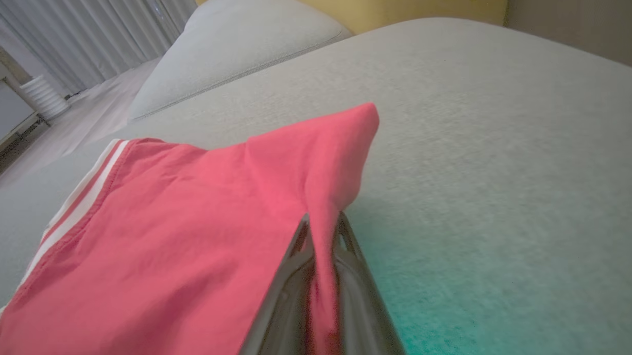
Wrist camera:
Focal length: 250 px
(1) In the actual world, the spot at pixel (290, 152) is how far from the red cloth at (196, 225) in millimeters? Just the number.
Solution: 60
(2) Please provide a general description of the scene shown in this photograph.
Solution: A pinkish-red fabric item with white stripes along one edge lies on a grey upholstered surface, with part of it raised between the jaws of a gripper. A light grey cushion rests further back, in front of something yellow. Pale curtains and a light-coloured floor are visible at the upper left.
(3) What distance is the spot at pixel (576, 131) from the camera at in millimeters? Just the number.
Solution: 149
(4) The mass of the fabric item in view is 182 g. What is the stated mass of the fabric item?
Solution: The stated mass of the fabric item is 182 g.
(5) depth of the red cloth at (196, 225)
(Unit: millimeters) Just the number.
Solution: 126
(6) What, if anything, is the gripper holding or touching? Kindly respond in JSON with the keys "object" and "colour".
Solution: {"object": "fabric item", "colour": "pinkish-red"}
